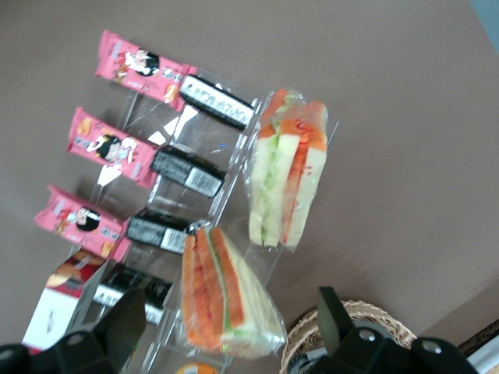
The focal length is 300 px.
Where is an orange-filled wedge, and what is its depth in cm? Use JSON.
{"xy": [221, 294], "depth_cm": 22.5}
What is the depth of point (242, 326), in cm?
20.2
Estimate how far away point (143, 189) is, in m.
0.44
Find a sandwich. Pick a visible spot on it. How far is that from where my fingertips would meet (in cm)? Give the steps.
Where the fingertips would meet: at (234, 290), depth: about 15.5 cm
Sandwich: at (281, 181), depth: about 21.4 cm
Ahead = object depth - fingertip depth = 21.4 - 15.5 = 5.9 cm
Right of the fingertips: about 3.0 cm
Down from the fingertips: about -5.8 cm
Total distance = sqrt(ahead^2 + right^2 + down^2) = sqrt(5.9^2 + 3.0^2 + (-5.8)^2) = 8.8 cm
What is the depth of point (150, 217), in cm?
31.1
